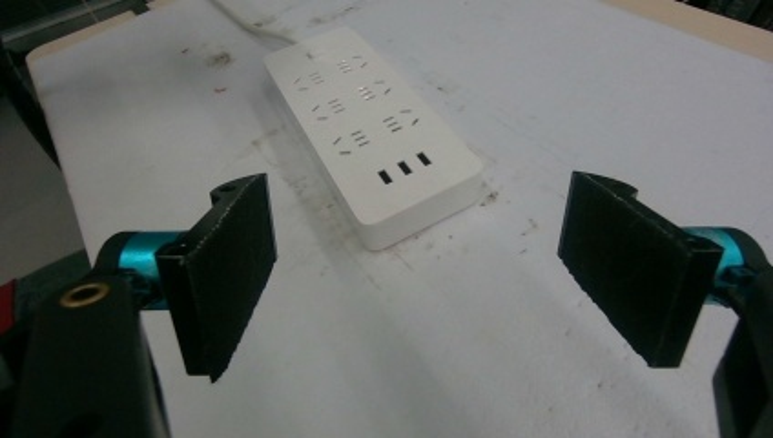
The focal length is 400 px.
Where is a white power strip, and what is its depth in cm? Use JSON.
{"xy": [401, 166], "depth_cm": 25.0}
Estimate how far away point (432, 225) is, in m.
0.26
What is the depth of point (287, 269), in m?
0.25
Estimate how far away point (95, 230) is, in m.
0.29
